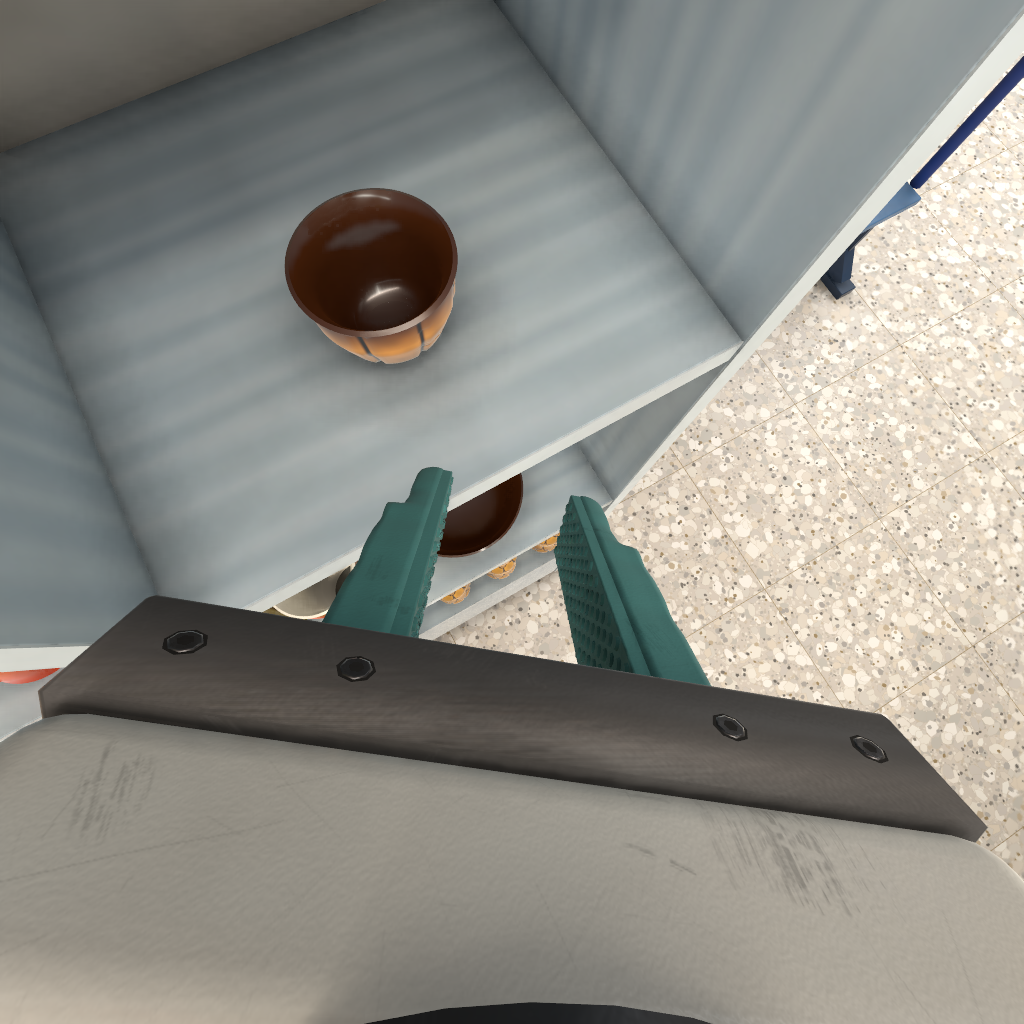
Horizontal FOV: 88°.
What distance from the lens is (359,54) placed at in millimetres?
364

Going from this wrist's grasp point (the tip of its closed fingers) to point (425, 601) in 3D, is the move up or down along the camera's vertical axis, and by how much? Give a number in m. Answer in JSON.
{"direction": "down", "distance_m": 0.022}

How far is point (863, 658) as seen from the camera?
1.46 meters

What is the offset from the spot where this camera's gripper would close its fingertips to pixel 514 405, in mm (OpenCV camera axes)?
(4, -63, 121)

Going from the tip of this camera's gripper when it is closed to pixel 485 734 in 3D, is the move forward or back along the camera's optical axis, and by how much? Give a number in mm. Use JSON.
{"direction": "back", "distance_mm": 125}

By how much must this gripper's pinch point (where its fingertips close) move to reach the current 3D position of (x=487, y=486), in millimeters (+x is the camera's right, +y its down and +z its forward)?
(-12, -16, 124)

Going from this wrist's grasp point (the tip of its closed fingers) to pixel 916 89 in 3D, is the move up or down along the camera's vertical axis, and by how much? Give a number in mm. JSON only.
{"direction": "up", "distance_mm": 145}

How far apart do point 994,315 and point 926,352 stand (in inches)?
11.21

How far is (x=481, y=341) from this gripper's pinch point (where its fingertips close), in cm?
16.7

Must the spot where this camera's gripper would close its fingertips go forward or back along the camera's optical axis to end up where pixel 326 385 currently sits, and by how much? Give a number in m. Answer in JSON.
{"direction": "forward", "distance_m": 0.122}

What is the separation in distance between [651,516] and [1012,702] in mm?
1098

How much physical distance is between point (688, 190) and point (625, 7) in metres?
0.09

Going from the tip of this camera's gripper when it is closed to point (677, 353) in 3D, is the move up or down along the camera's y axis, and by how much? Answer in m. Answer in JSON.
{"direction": "up", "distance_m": 0.096}

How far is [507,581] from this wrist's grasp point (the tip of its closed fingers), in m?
0.89

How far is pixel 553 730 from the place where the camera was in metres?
0.06

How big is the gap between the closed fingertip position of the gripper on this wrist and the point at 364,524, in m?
0.13

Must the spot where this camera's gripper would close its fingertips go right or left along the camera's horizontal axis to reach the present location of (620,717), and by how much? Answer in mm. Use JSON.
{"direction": "right", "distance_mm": 17}

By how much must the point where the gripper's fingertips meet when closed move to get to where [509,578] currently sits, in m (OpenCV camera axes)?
(-0.003, 0.135, 0.878)

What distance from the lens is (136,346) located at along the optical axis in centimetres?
31.1

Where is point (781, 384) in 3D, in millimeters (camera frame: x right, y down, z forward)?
(847, -401, 1646)
